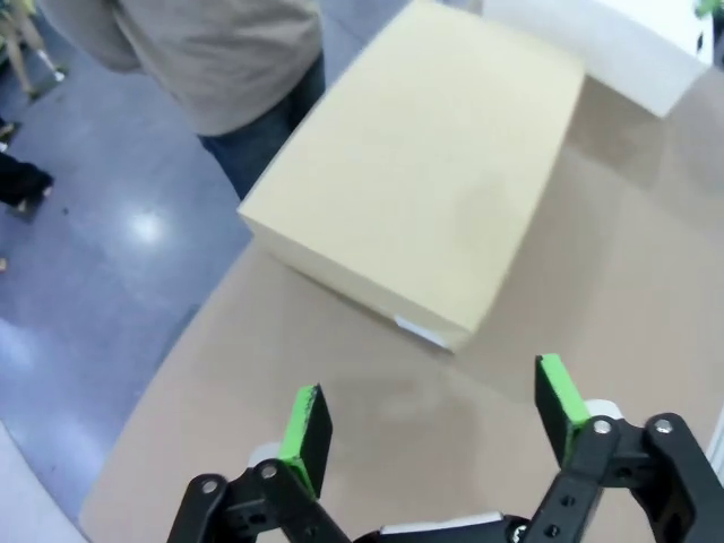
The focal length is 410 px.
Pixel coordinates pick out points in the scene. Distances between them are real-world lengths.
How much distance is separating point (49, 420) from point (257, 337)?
1.67 metres

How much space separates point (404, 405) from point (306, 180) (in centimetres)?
23.2

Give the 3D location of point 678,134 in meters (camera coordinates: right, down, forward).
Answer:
(0.475, -0.217, 0.462)

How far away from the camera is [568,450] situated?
0.10 m

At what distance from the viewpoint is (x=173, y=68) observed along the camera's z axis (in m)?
0.53

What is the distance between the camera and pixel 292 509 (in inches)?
3.18

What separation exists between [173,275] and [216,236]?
0.23 m

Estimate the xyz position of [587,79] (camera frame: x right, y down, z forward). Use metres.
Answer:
(0.336, -0.298, 0.502)

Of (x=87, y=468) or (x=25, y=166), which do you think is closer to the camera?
(x=87, y=468)

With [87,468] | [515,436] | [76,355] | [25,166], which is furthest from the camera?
[25,166]

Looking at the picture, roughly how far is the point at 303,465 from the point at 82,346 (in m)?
1.79

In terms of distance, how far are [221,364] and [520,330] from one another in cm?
31.9

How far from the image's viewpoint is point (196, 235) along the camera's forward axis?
1.53m

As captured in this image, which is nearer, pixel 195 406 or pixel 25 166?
pixel 195 406

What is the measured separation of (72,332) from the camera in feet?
4.79

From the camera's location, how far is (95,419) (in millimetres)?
1333

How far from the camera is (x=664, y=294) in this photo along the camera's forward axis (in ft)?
1.30

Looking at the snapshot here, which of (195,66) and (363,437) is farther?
(195,66)

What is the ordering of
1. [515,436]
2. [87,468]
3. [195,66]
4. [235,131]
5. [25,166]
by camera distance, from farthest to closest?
[25,166] > [87,468] > [235,131] > [195,66] > [515,436]

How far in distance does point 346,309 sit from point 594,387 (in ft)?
0.91

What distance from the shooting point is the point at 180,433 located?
1.305ft

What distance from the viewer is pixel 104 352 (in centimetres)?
141.5

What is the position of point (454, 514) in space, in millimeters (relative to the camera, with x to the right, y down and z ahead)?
(89, 232, 351)
